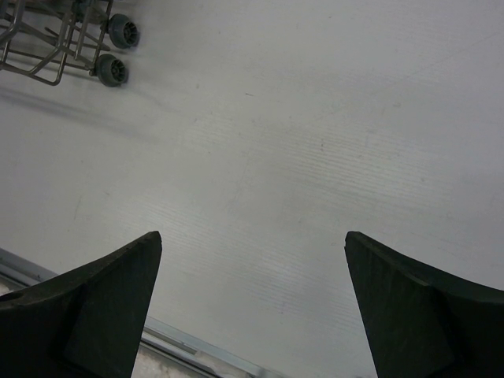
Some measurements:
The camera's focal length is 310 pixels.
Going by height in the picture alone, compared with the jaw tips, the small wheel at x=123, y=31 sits higher.
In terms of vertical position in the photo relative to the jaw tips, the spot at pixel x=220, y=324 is further down.
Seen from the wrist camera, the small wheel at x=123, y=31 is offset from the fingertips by 14.3 centimetres to the left.
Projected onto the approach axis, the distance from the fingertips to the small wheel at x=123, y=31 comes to 27.8 centimetres.
